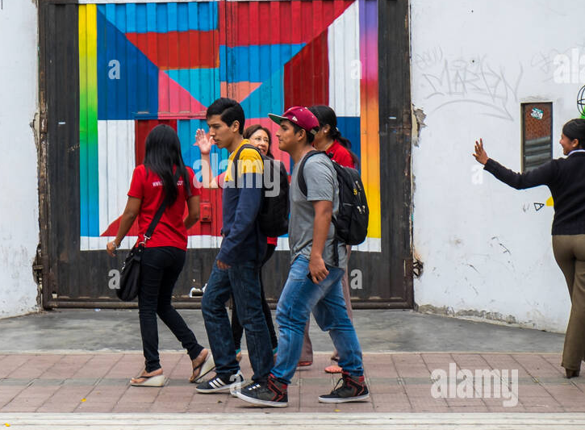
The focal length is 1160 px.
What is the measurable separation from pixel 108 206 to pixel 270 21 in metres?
2.46

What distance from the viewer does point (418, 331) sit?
1068cm

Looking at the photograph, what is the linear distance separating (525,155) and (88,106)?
4.31 metres

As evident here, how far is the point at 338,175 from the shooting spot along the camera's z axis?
25.5 feet

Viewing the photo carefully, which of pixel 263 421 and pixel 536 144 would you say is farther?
pixel 536 144

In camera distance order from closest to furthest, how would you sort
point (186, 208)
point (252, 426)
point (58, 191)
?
point (252, 426)
point (186, 208)
point (58, 191)

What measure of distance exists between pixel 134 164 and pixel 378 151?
8.00ft

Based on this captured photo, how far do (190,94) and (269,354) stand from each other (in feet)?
14.0

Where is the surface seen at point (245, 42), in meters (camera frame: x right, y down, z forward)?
(-0.47, -1.72, 11.55)

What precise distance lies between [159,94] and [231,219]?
3985 mm

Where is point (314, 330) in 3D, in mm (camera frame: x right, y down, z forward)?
(204, 1088, 10962)

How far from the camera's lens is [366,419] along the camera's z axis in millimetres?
7519

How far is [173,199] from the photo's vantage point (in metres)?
8.27

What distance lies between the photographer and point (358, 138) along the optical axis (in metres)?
11.5

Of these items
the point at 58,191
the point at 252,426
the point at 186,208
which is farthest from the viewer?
the point at 58,191

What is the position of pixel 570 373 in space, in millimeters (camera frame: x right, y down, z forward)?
(2060, 1172, 8706)

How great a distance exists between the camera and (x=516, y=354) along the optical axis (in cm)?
974

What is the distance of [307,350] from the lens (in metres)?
9.30

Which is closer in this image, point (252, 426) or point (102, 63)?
point (252, 426)

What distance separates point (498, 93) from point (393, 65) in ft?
3.67

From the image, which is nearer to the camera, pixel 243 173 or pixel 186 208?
pixel 243 173

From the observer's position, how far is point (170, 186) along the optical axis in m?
8.22

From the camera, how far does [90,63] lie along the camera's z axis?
11.6m
